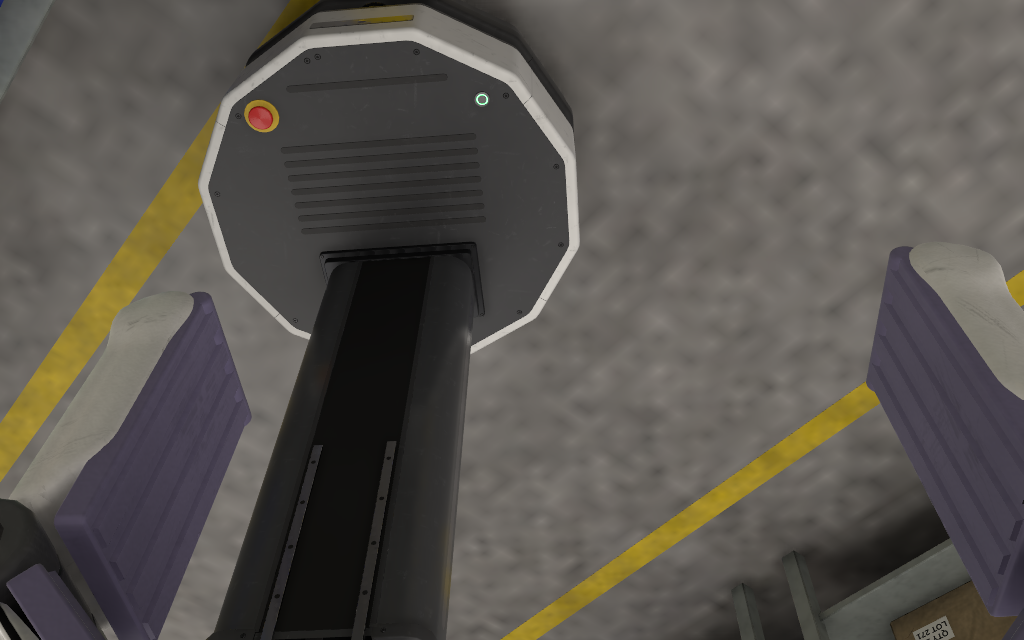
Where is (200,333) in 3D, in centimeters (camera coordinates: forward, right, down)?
(12.7, -4.4, 0.2)

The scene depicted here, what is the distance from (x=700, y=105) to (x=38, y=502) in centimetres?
148.9

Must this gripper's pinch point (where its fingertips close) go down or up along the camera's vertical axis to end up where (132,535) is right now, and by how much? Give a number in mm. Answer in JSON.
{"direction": "down", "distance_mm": 23}

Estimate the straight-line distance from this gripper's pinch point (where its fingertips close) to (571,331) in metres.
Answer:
1.64

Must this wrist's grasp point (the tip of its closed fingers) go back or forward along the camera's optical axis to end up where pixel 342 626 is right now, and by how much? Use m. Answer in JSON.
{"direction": "forward", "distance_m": 0.698}

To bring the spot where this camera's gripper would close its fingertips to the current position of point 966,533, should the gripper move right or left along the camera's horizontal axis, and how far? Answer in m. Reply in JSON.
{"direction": "right", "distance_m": 0.049}

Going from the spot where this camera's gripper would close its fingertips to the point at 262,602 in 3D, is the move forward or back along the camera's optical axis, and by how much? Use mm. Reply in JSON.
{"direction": "forward", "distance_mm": 726}

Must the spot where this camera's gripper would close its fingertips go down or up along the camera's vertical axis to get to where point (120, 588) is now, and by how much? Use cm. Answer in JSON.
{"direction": "down", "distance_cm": 2.9}

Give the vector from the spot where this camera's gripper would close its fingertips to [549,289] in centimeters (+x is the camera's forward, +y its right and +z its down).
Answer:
(127.2, 5.3, -5.0)

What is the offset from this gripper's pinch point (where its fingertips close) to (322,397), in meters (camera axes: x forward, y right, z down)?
(0.968, -0.237, 0.093)

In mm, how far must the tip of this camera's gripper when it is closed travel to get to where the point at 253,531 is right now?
882

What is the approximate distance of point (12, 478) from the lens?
6.692 ft

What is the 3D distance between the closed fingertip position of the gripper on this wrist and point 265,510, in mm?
893

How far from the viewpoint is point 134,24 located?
1.43 m

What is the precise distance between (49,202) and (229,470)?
0.70m

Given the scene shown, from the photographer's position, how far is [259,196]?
1319mm

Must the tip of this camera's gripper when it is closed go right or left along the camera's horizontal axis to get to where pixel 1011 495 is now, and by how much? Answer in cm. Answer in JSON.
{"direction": "right", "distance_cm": 4.8}

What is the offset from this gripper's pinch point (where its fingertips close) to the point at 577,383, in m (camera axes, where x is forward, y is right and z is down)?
(1.714, 0.129, 0.128)

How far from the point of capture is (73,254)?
5.527ft

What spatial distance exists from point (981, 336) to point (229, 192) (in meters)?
1.31
